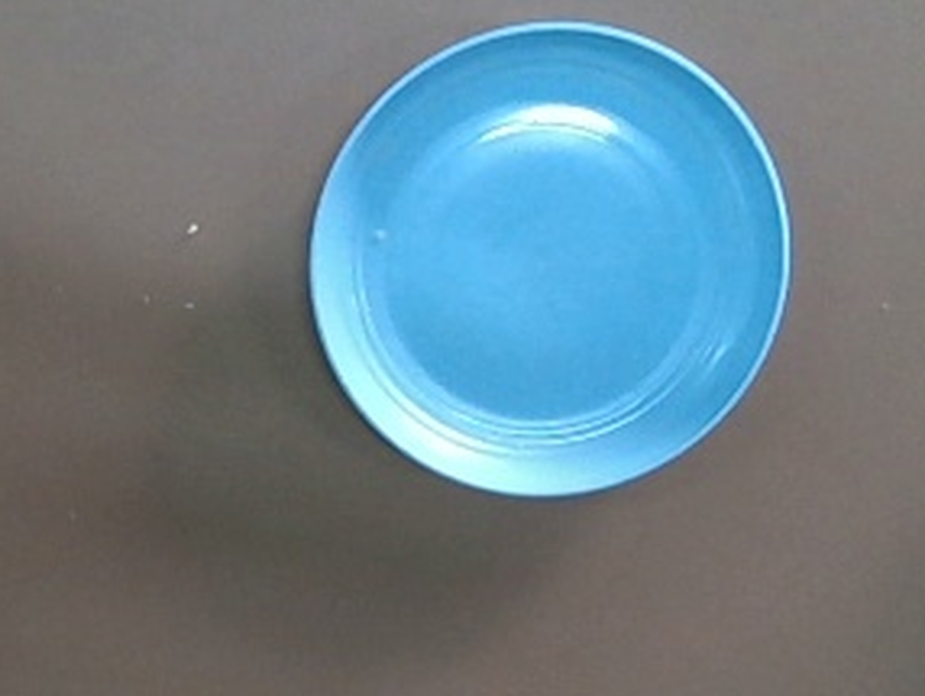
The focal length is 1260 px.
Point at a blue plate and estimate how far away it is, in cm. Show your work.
Position in the image: (551, 257)
Edge pixels: (379, 431), (722, 88)
Span in pixels = √((722 - 379)² + (431 - 88)²) = 485 px
Physical span ≈ 19.8 cm
Distance = focal length · physical span / span in pixels = 1260 · 19.8 / 485 = 51.4 cm
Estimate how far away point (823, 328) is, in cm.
55.0
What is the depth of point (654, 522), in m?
0.575
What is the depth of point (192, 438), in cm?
56.9
